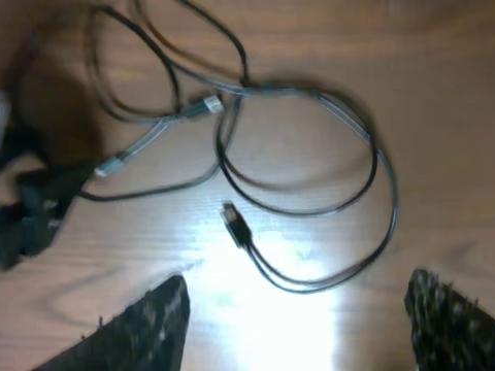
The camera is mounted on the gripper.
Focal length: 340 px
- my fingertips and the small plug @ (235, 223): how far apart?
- around 23.5 centimetres
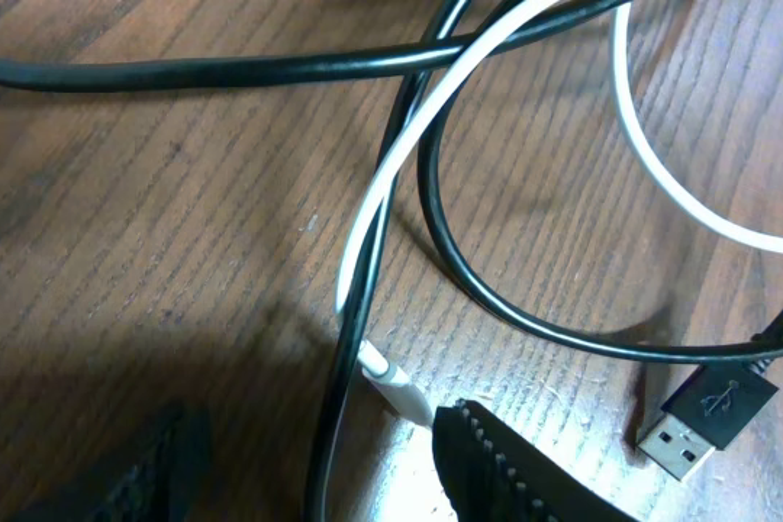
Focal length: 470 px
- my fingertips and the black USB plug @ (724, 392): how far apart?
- around 10.2 centimetres
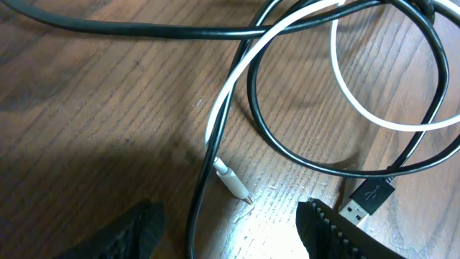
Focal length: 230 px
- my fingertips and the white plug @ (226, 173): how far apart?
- around 2.5 centimetres
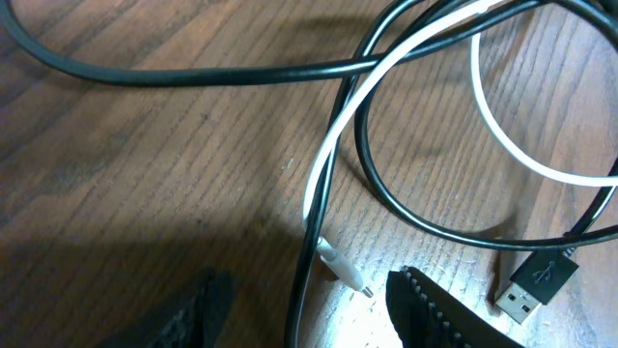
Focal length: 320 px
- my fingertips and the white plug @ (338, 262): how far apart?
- around 1.9 centimetres
